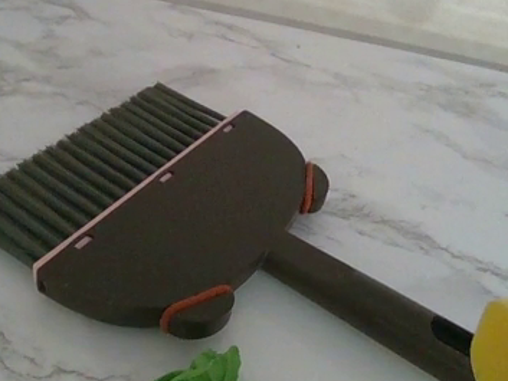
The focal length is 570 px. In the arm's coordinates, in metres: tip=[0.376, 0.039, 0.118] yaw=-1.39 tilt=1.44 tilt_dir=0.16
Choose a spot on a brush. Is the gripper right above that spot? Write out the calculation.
Brush: pixel (161, 226)
Spot straight below the gripper: below the picture
Offset right in the picture ≈ 0.000 m
Offset up in the picture ≈ 0.113 m
Picture right, in the arm's axes = (cos(yaw), sin(yaw)) = (cos(-1.39), sin(-1.39)) = (0.180, -0.984)
Picture up, in the arm's axes = (-sin(yaw), cos(yaw)) = (0.984, 0.180)
Move = offset right * picture right + offset up * picture up = 0.000 * (0.180, -0.984) + 0.113 * (0.984, 0.180) = (0.111, 0.020) m
Goal = tip + move = (0.376, 0.039) + (0.111, 0.020) = (0.487, 0.059) m
Length of the move = sqrt(0.111^2 + 0.020^2) = 0.113 m
Lined up (within 0.02 m)? 0.113 >= 0.02, so no
